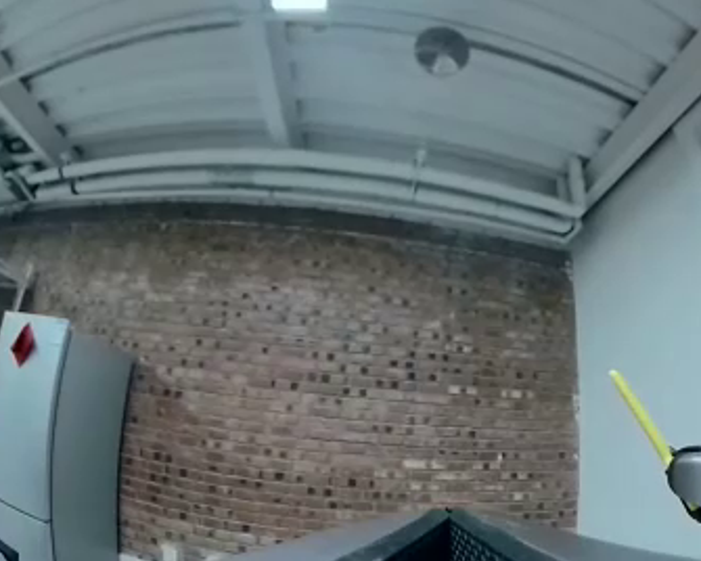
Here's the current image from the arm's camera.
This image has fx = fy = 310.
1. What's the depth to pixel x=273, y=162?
167 cm
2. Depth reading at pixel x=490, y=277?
178 cm
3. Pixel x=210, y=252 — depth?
193 cm
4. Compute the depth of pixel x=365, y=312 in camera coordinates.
172 cm
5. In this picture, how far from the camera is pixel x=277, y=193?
190 cm
